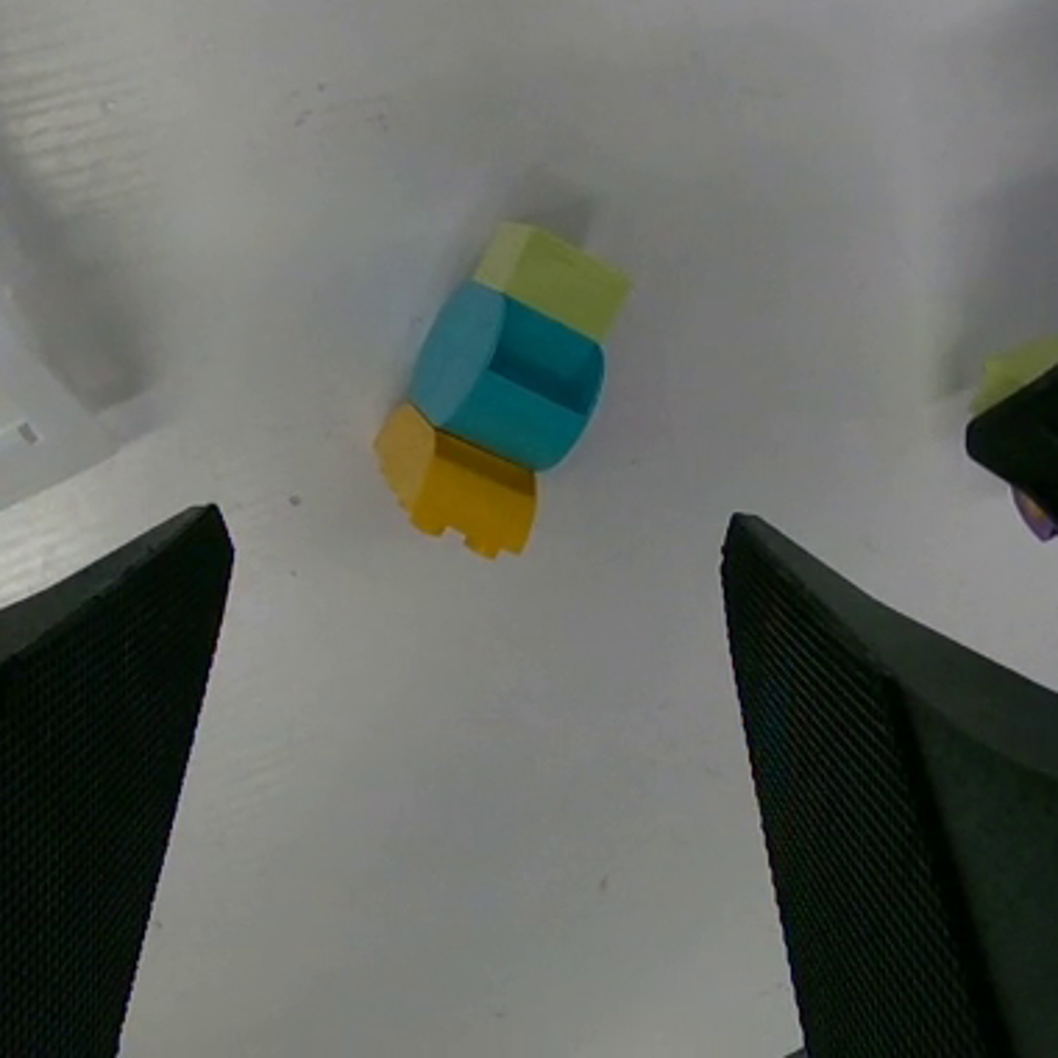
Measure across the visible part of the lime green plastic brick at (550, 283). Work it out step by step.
Real span ≈ 1.9 cm
Endpoints: (538, 309), (570, 244)
Span in the image = √((570 - 538)² + (309 - 244)²) = 72 px
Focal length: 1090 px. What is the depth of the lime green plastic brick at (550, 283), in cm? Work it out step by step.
Depth = focal length · real span / span in the image = 1090 · 1.9 / 72 = 28.8 cm
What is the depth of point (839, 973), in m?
0.097
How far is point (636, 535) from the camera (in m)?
0.354
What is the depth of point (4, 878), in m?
0.086
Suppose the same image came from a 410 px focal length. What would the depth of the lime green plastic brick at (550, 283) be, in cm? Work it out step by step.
Depth = focal length · real span / span in the image = 410 · 1.9 / 72 = 10.8 cm
